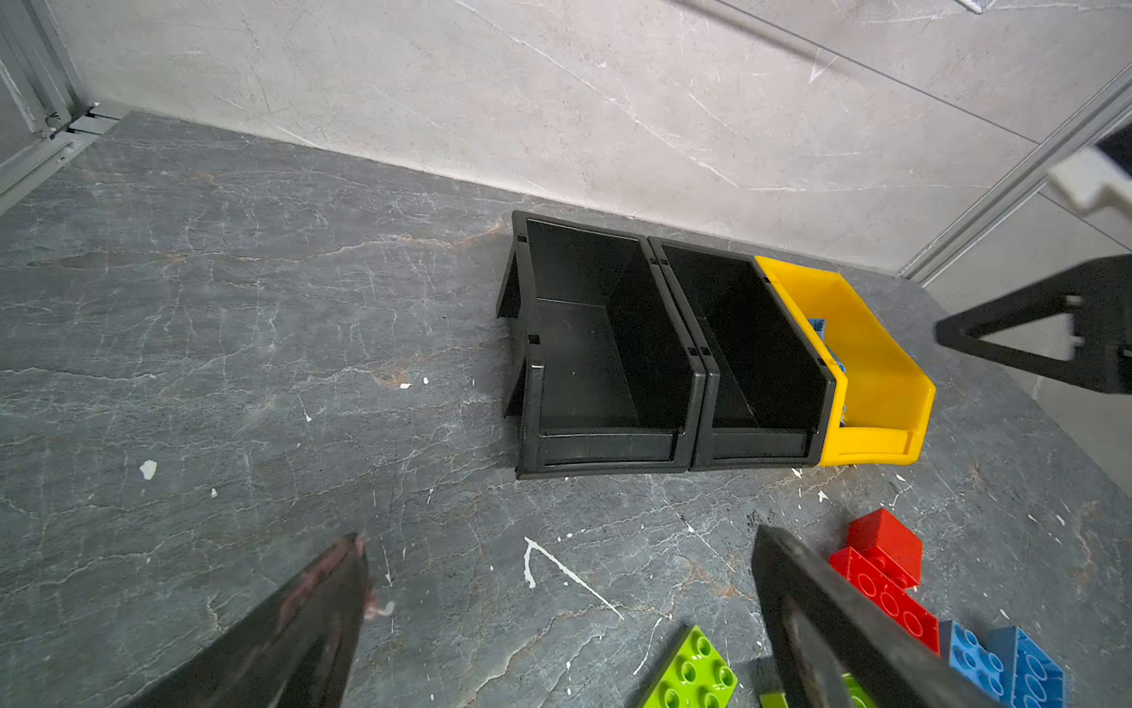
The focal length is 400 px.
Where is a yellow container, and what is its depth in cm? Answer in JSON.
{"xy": [886, 394], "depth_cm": 36.9}
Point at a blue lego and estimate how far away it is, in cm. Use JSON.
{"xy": [1032, 674], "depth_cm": 26.6}
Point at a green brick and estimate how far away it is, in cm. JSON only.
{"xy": [697, 682], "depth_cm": 21.1}
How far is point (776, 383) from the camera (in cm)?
33.8
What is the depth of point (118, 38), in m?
0.357
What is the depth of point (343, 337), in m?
0.286
